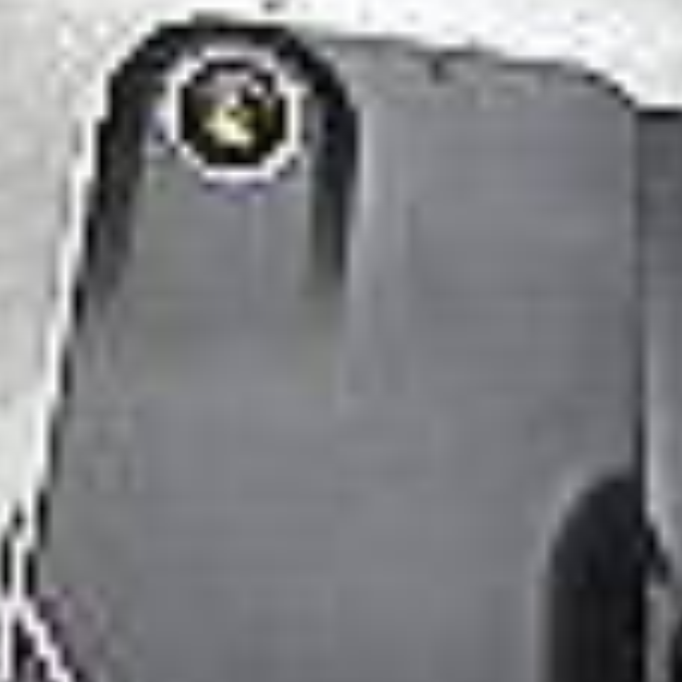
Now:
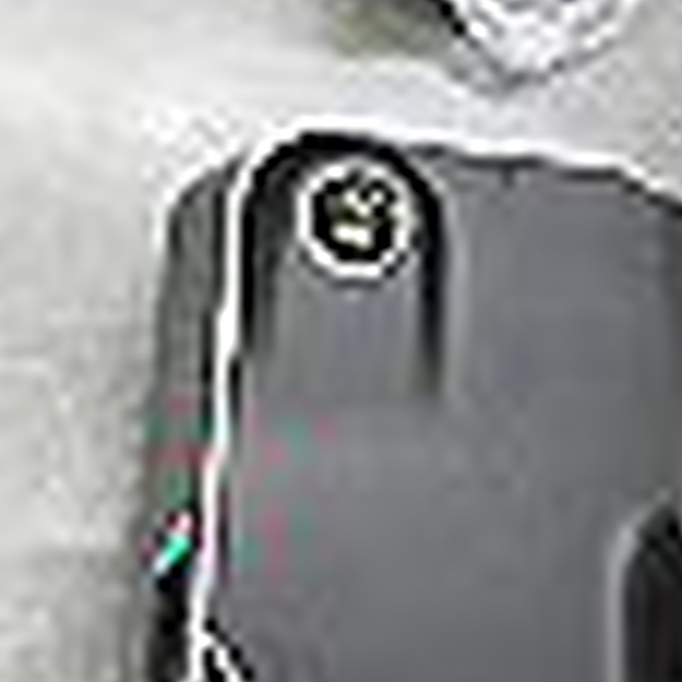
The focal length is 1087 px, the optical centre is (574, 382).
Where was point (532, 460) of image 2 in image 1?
[447, 406]
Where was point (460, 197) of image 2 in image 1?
[372, 91]
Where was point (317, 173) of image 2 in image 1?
[191, 60]
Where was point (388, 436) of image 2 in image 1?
[266, 373]
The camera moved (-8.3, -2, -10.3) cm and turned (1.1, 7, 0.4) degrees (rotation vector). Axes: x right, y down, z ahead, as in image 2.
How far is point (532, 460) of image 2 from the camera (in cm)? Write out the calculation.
Match in image 1: (447, 406)
Lens distortion: small
Corrected for the turn = (447, 406) rotated by (-1.1, -7, -0.4) degrees = (310, 429)
Shift in x = 310 − 532 = -222 px
Pixels from centre = 310 − 574 = -264 px
Depth = (focal length × move right − pixels from centre × move ahead) / shift = (1087 × (-8.3) − (-264) × (-10.3)) / (-222) = (-9022.1 − 2719.2) / (-222) = -11741.3 / (-222) = 52.9 cm
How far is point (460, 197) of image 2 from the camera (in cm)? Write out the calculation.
Match in image 1: (372, 91)
Lens distortion: small
Corrected for the turn = (372, 91) rotated by (-1.1, -7, -0.4) degrees = (230, 107)
Shift in x = 230 − 460 = -230 px
Pixels from centre = 230 − 574 = -344 px
Depth = (focal length × move right − pixels from centre × move ahead) / shift = (1087 × (-8.3) − (-344) × (-10.3)) / (-230) = (-9022.1 − 3543.2) / (-230) = -12565.3 / (-230) = 54.6 cm
